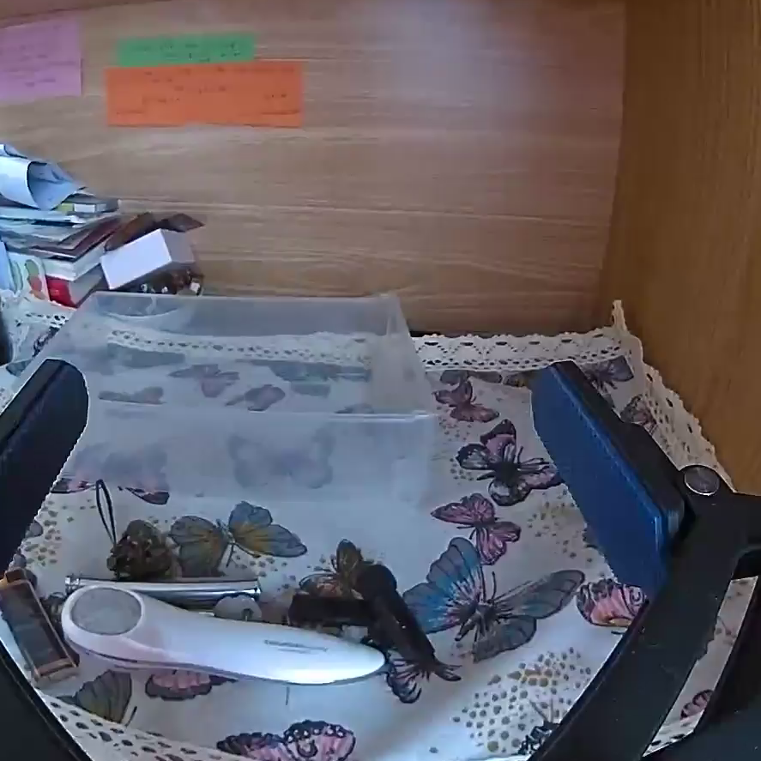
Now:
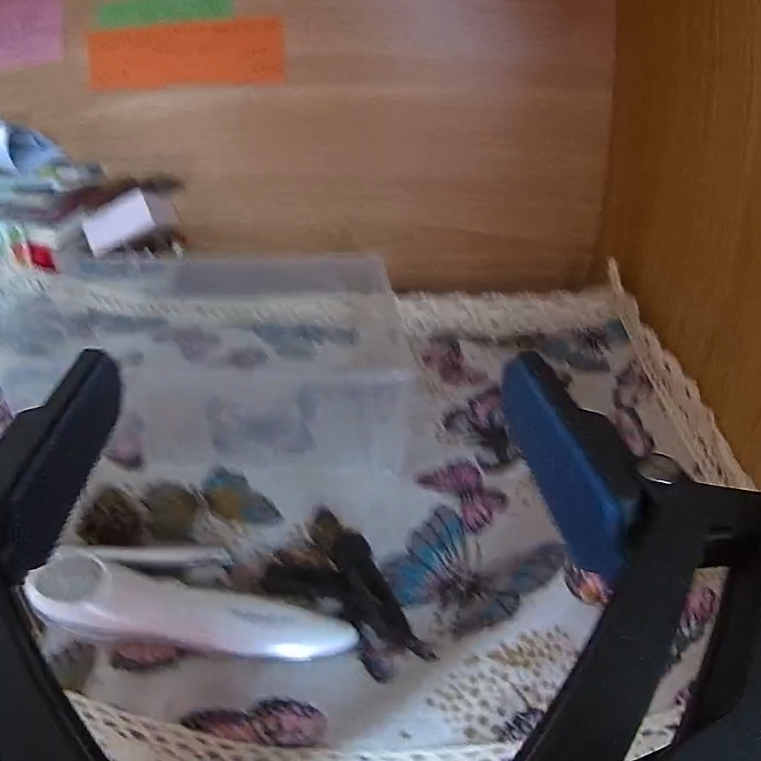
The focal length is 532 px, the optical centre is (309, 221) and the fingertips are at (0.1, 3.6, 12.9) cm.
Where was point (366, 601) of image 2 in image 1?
[391, 627]
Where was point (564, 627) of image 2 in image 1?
[578, 648]
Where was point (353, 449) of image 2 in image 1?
[372, 484]
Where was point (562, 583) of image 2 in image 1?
[574, 608]
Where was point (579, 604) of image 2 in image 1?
[591, 626]
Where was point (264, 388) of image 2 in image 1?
[284, 424]
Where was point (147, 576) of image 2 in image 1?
[178, 608]
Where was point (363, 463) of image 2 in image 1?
[382, 498]
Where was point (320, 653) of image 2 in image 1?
[347, 677]
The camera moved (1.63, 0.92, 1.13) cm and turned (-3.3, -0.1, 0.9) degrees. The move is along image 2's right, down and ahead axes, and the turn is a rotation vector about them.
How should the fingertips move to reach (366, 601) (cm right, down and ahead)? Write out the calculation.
In image 1: (391, 627)
Lens distortion: too large to triangulate
Estimated depth ~ 19.2 cm
Right of the camera ~ 2.6 cm
Down from the camera ~ 17.0 cm
Offset = (right, down, depth) - fingertips = (2.6, 17.0, 19.2) - (0.1, 3.6, 12.9) = (2.5, 13.4, 6.3) cm
Between the fingers? no
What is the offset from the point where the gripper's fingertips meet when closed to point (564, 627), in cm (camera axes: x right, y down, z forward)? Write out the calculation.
In image 1: (578, 648)
Lens distortion: too large to triangulate
Estimated depth ~ 16.4 cm
Right of the camera ~ 11.4 cm
Down from the camera ~ 18.1 cm
Offset = (right, down, depth) - fingertips = (11.4, 18.1, 16.4) - (0.1, 3.6, 12.9) = (11.3, 14.5, 3.5) cm
Between the fingers? no
